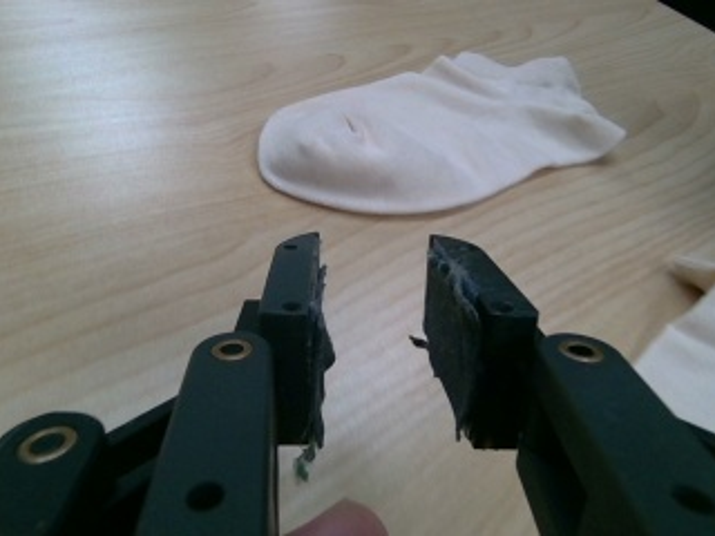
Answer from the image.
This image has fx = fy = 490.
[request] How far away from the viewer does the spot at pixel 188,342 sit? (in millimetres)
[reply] About 134 millimetres
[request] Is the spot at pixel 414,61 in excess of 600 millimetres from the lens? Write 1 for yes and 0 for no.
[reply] 0
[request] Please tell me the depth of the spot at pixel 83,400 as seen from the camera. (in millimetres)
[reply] About 117 millimetres
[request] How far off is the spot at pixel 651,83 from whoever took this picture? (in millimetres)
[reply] About 338 millimetres
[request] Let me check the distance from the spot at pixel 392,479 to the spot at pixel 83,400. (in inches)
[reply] About 3.2 inches
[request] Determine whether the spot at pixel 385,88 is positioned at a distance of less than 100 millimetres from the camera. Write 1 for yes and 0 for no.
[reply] 0
